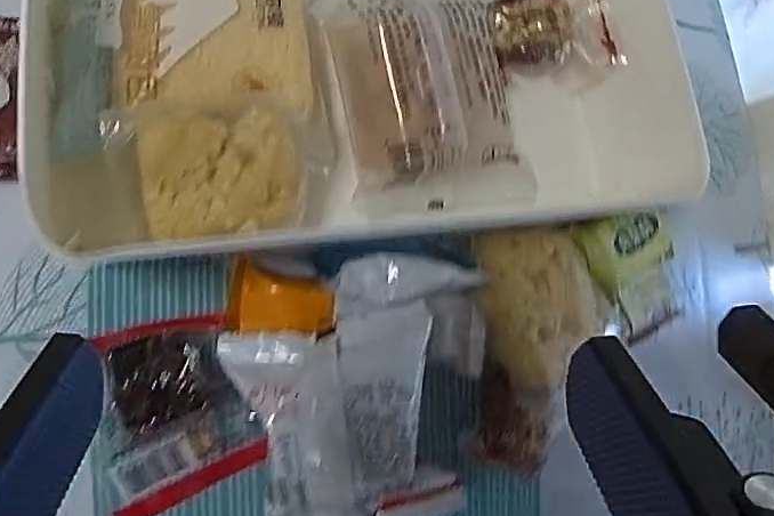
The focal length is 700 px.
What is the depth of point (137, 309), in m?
0.30
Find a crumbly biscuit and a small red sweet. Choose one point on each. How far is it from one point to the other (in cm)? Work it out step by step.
Crumbly biscuit: pixel (218, 170), depth ≈ 28.8 cm
Small red sweet: pixel (543, 22), depth ≈ 37.3 cm
Offset in the image plane ≈ 18.4 cm
Depth offset = 37.3 - 28.8 = 8.5 cm
Distance = √(offset in the image plane² + depth offset²) = √(18.4² + 8.5²) = 20.3 cm
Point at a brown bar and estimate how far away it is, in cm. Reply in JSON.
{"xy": [412, 85], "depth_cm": 32.4}
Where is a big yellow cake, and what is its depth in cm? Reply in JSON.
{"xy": [207, 5], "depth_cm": 32.1}
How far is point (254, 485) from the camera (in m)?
0.30
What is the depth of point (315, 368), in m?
0.28
